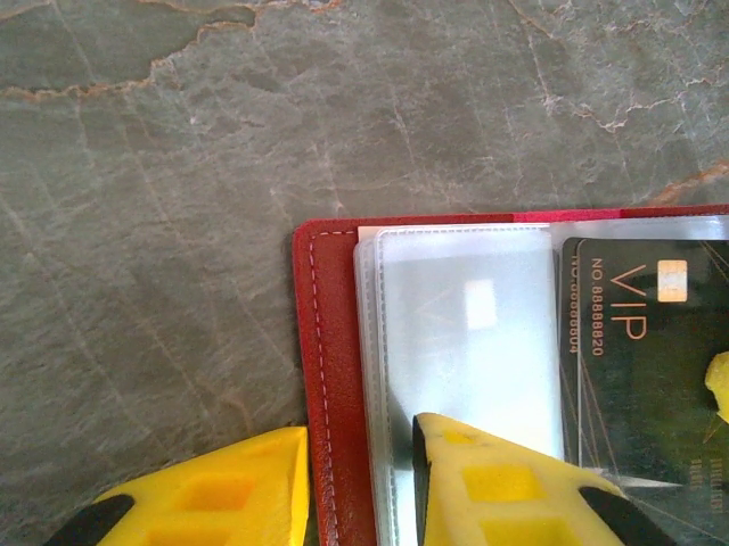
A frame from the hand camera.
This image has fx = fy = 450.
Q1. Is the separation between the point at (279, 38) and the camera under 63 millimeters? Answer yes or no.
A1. no

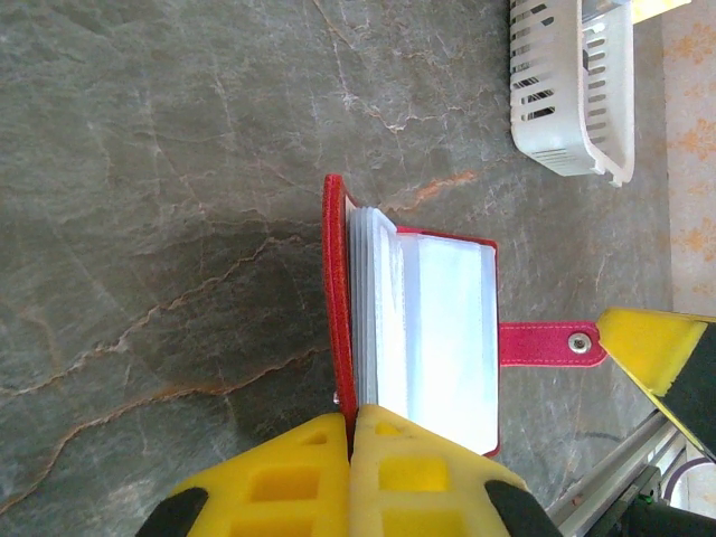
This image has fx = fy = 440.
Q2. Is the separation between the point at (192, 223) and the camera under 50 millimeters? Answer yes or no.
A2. no

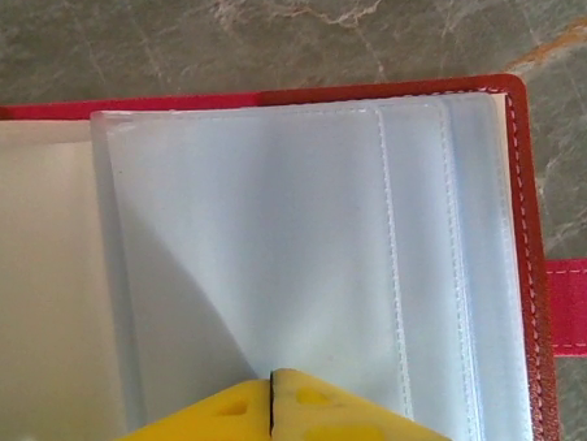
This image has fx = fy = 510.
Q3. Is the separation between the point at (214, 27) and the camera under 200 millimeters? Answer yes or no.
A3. yes

